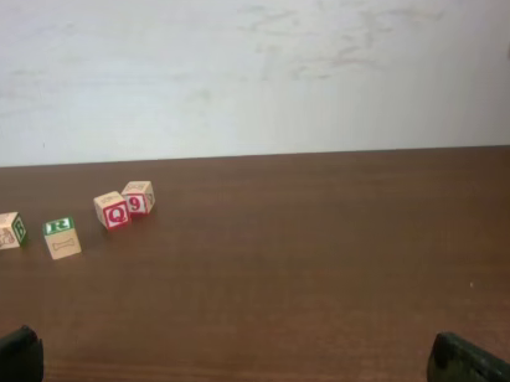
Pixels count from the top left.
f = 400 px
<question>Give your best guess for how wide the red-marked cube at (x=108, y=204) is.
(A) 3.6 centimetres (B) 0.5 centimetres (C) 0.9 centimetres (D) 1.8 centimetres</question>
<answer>A</answer>
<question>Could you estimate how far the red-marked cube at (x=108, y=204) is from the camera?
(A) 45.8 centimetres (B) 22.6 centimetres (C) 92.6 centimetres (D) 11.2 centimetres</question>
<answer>A</answer>
